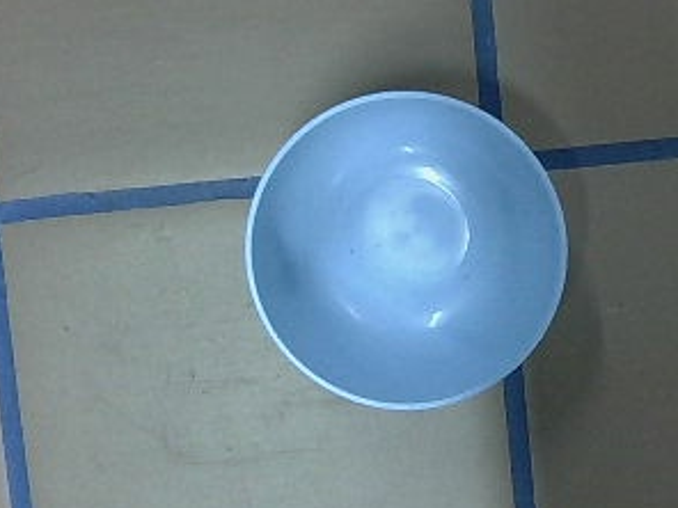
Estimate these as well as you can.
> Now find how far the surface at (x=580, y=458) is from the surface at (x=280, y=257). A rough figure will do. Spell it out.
seventeen centimetres
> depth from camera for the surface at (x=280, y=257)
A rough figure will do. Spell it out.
forty-seven centimetres
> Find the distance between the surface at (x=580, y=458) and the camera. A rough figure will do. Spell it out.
fifty-one centimetres
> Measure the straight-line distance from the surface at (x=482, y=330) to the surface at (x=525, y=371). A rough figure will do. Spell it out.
four centimetres
